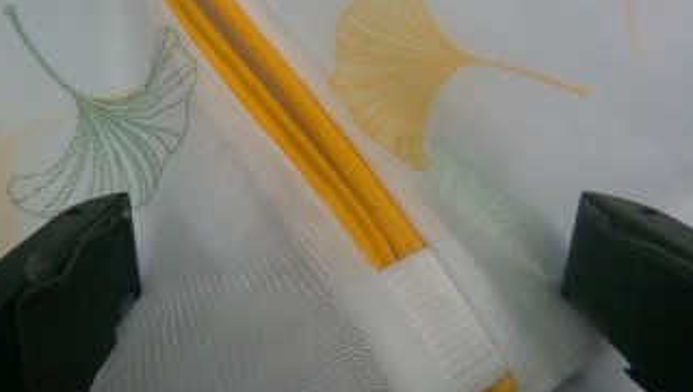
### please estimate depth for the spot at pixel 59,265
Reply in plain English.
In this image, the depth of the spot at pixel 59,265 is roughly 2.4 inches.

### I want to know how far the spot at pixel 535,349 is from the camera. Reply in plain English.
The image puts the spot at pixel 535,349 at a depth of 3.3 inches.

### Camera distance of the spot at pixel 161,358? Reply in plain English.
The distance between the camera and the spot at pixel 161,358 comes out to 3.1 inches.

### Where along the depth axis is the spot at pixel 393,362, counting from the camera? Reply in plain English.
Seen from the camera, the spot at pixel 393,362 lies at a depth of 3.0 inches.

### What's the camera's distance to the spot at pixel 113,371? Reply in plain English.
Along the camera's viewing axis, the spot at pixel 113,371 is 3.0 inches out.

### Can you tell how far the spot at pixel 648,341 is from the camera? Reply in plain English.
The spot at pixel 648,341 has a depth from the camera of 2.9 inches.

